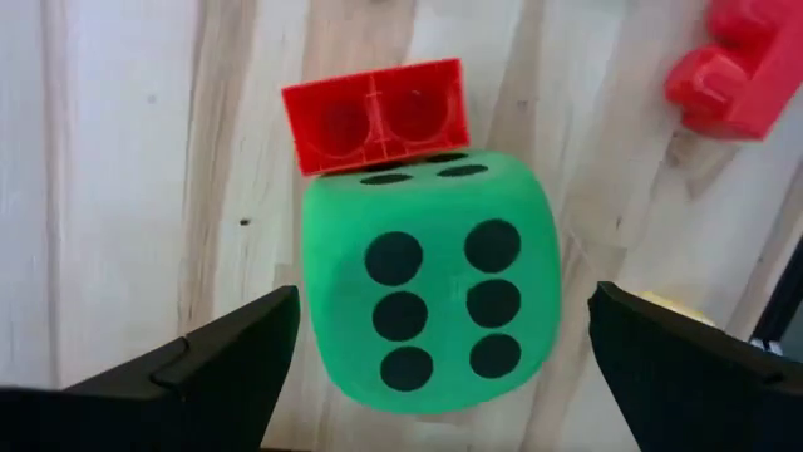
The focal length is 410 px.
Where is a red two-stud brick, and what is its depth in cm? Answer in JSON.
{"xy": [374, 113], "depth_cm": 14.3}
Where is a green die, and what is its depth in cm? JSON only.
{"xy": [427, 291], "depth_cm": 10.9}
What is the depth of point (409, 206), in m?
0.105
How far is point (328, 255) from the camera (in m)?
0.107
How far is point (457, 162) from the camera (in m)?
0.140
